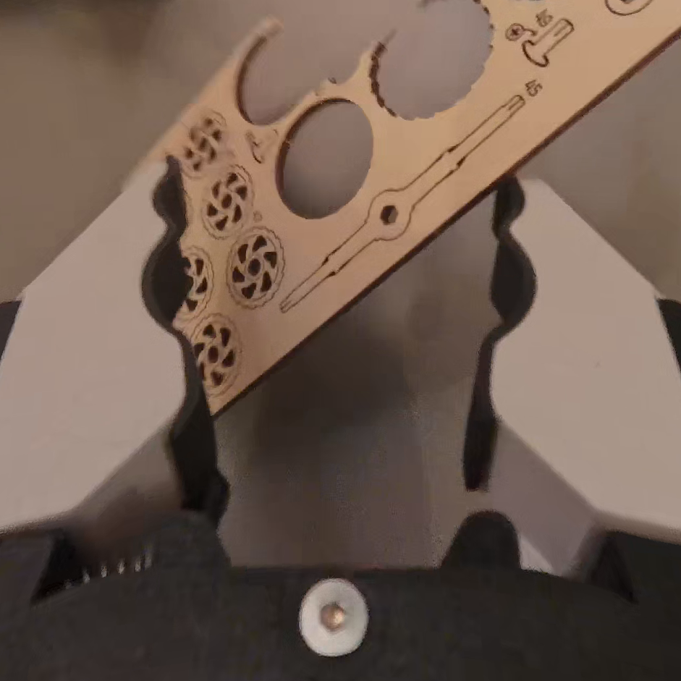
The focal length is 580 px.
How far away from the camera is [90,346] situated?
8.2 cm

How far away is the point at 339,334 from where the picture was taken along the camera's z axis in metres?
0.181

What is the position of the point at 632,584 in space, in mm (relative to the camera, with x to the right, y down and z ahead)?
(28, 22, 62)

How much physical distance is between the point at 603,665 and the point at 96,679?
0.040 metres

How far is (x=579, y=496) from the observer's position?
2.68 inches

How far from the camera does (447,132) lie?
12.0 centimetres

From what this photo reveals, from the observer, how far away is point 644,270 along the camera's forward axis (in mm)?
160

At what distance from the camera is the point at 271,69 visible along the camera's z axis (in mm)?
185

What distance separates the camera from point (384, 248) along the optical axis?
0.128 m

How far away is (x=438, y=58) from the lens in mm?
172

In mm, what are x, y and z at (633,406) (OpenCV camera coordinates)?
(37, 7, 76)

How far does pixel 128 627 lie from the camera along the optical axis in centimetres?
5.5

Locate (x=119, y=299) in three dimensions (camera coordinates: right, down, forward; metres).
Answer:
(-0.033, -0.007, 0.088)
